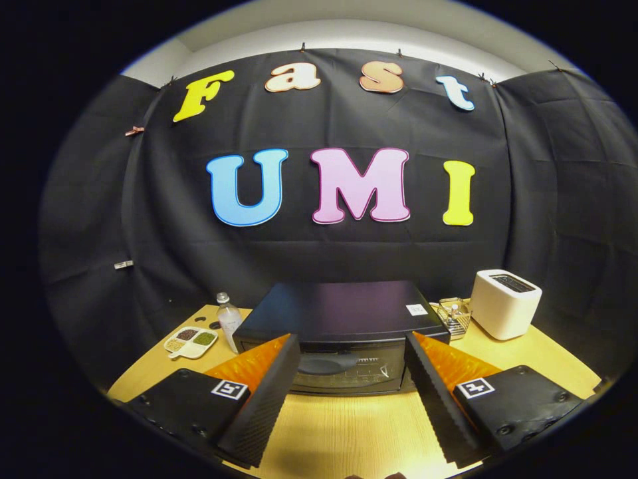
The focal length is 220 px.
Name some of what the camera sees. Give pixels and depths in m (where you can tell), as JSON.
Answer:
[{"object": "small wire rack", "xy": [454, 315]}, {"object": "clear plastic bottle", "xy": [228, 320]}, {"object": "divided food tray", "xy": [191, 342], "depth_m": 0.481}, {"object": "black cloth wall", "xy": [558, 199]}, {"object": "white slot toaster", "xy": [505, 303], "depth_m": 0.357}, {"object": "wooden worktop", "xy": [345, 432]}]

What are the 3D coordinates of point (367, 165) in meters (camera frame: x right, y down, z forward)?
(0.167, -0.313, 0.740)

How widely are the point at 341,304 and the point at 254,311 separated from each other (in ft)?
0.522

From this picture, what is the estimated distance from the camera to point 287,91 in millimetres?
702

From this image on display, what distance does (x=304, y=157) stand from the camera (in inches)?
29.24

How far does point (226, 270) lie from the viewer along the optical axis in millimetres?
788

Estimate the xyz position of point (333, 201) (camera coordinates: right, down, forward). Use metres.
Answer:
(0.051, -0.156, 0.763)

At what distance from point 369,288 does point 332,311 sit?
0.122 meters

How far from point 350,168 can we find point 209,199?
0.551 metres

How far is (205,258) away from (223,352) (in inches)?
17.27

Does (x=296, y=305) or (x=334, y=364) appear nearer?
(x=334, y=364)

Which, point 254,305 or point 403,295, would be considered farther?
point 254,305

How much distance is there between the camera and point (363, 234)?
77.1cm

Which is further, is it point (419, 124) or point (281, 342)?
point (419, 124)

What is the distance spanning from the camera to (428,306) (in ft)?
1.059

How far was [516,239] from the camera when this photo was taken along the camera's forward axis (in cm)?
71.1

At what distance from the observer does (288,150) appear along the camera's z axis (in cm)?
74.0

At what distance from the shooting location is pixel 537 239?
64.9cm
